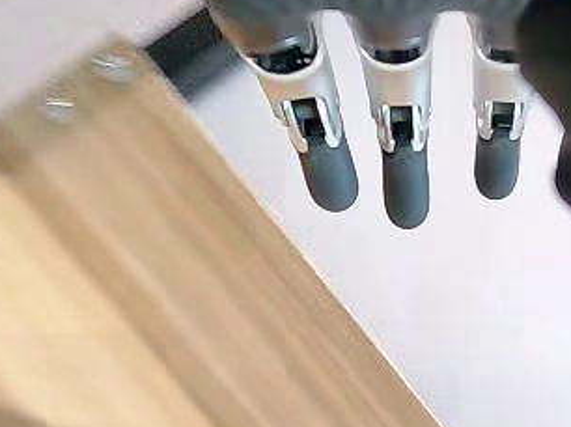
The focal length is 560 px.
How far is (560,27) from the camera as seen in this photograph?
4.9cm

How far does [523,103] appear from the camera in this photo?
12.0cm

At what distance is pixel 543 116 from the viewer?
30.0cm

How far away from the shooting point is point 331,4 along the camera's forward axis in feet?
0.295

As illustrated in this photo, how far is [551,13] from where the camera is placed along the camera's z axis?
0.050 meters
